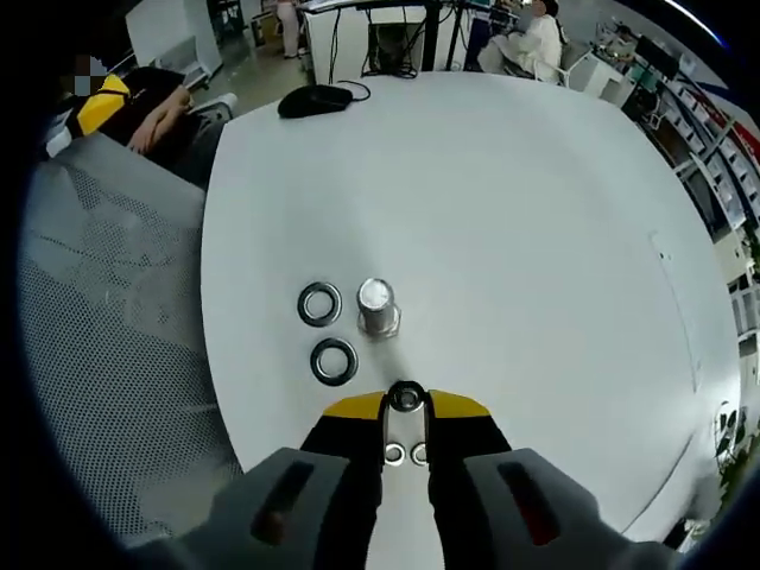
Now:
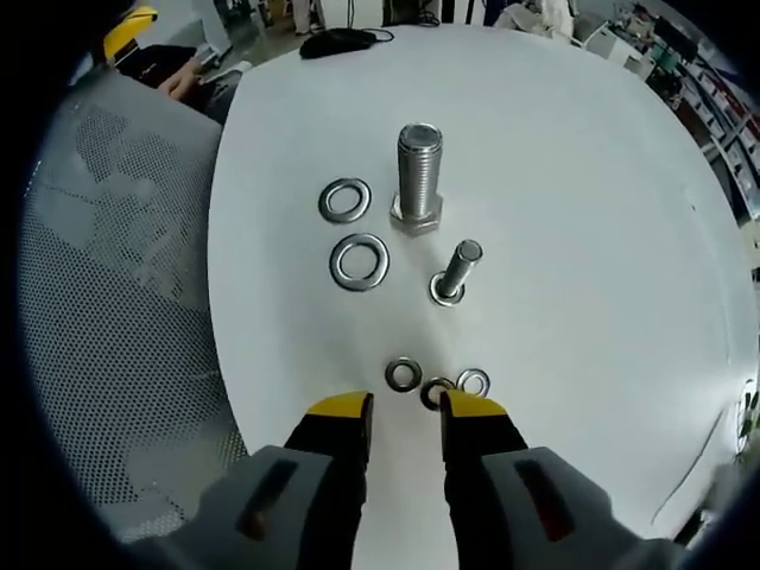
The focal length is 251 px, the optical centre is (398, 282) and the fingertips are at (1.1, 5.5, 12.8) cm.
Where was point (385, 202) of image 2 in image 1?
[353, 308]
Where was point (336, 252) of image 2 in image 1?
[315, 353]
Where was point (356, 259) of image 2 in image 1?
[332, 359]
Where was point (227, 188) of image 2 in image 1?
[215, 270]
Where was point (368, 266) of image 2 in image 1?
[342, 366]
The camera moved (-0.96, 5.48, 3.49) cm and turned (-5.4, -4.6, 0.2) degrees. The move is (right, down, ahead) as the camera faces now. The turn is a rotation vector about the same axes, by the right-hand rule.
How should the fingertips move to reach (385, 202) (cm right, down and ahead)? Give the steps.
Match in image 1: (353, 308)
Lens distortion: small
Without the rotation = (353, 308) rotated by (5.4, 4.6, -0.2) degrees = (374, 284)
Parallax in y = 284 − 202 = 82 px
Pixels from centre = 284 − 282 = 2 px
Depth = (focal length × move down − pixels from centre × move ahead) ÷ parallax = (251 × 5.48 − 2 × 3.49) ÷ 82 = (1375.48 − 6.98) ÷ 82 = 1368.5 ÷ 82 = 16.7 cm
Right of the camera ≈ -0.9 cm
Down from the camera ≈ -5.5 cm
Offset = (right, down, depth) − fingertips = (-0.9, -5.5, 16.7) − (1.1, 5.5, 12.8) = (-2.0, -11.0, 3.9) cm
Would closing now pinch that exact spot? no
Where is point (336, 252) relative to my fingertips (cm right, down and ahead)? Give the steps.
Match in image 1: (315, 353)
Lens distortion: too large to triangulate
Depth by eye ≈ 15.0 cm
Right of the camera = (x − centre x) × depth ÷ focal length = (336 − 398) × 15.0 ÷ 251 = -3.7 cm
Down from the camera = (y − centre y) × depth ÷ focal length = (252 − 282) × 15.0 ÷ 251 = -1.8 cm
Offset = (right, down, depth) − fingertips = (-3.7, -1.8, 15.0) − (1.1, 5.5, 12.8) = (-4.8, -7.3, 2.2) cm
Would closing now pinch that exact spot? no
